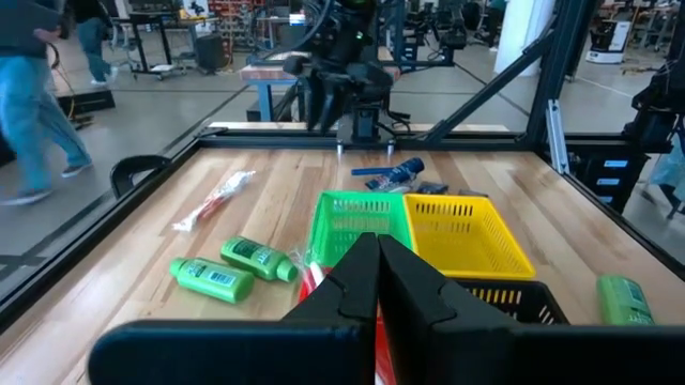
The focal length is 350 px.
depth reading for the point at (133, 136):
327.9 centimeters.
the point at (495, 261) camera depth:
40.6 centimeters.
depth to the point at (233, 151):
75.4 centimeters.
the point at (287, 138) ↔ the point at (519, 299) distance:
57.7 centimeters.
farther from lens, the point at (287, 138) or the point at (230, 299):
The point at (287, 138).
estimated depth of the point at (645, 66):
483.8 centimeters.
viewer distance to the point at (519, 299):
32.5 centimeters.
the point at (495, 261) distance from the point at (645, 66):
630.7 centimeters.
